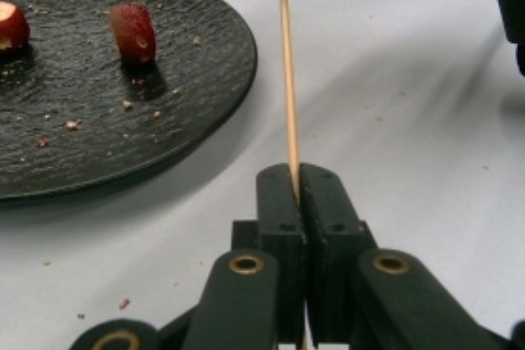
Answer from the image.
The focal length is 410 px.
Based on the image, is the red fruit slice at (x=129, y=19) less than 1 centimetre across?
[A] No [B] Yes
A
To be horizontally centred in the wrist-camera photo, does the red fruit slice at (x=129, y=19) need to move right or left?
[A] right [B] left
A
